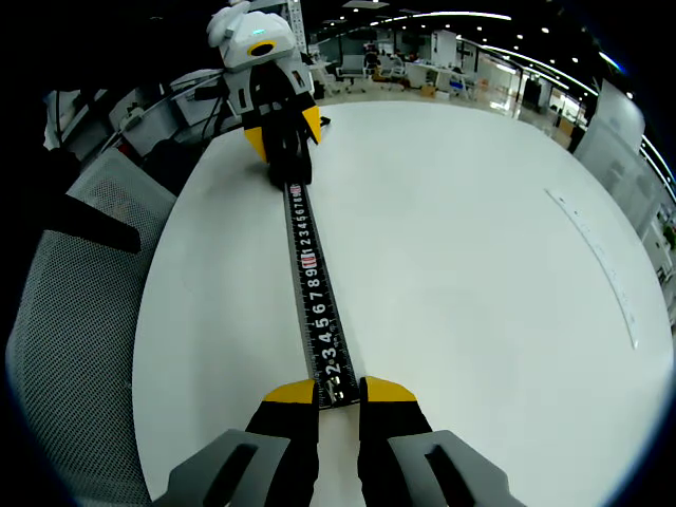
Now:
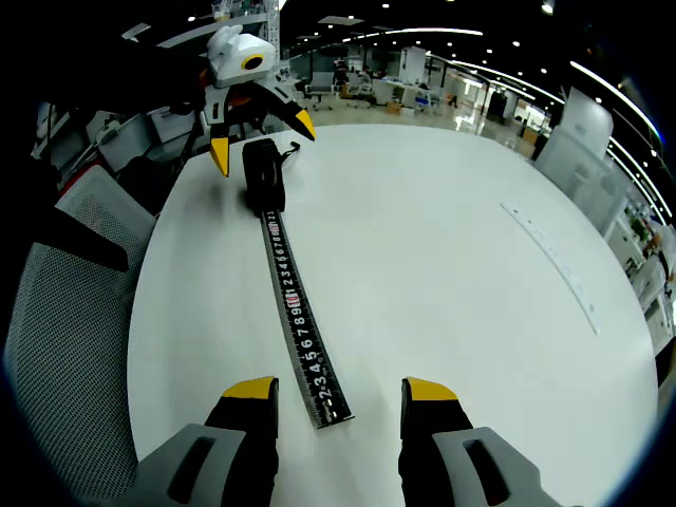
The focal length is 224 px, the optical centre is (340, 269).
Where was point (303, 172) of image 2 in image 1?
[333, 149]
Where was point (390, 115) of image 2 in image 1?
[424, 98]
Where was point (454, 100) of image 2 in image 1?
[489, 86]
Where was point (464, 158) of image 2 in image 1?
[504, 141]
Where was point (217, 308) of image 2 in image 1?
[229, 291]
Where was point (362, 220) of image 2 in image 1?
[397, 198]
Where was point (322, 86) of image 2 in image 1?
[354, 68]
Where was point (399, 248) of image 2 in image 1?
[438, 231]
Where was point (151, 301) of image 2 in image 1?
[164, 282]
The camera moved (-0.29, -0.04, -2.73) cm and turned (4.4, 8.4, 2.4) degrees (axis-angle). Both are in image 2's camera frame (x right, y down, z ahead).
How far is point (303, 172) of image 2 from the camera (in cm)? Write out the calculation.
Match in image 1: (333, 149)
Lens distortion: too large to triangulate
Depth ≈ 33.3 cm
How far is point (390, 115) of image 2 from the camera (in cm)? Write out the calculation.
Match in image 1: (424, 98)
Lens distortion: too large to triangulate
Depth ≈ 307.4 cm
